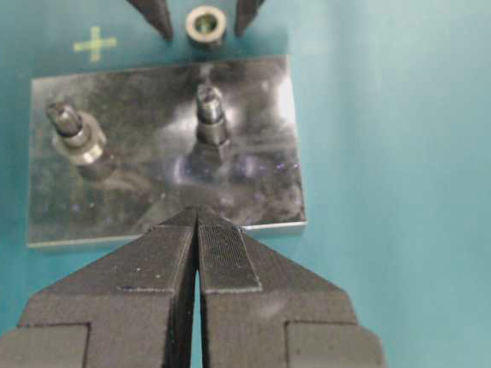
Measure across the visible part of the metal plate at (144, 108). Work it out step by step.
Physical span ≈ 14.8 cm
Edges: (30, 163), (296, 140)
Span in the image = √((296 − 30)² + (163 − 140)²) = 267 px
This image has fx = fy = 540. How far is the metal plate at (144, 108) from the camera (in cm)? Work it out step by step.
Distance = focal length × physical span ÷ span in the image = 540 × 14.8 ÷ 267 = 29.9 cm
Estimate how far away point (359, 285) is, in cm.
29.1
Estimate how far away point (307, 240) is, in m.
0.300
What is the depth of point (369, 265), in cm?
29.4
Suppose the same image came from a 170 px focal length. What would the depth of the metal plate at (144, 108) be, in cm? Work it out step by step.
Distance = focal length × physical span ÷ span in the image = 170 × 14.8 ÷ 267 = 9.4 cm
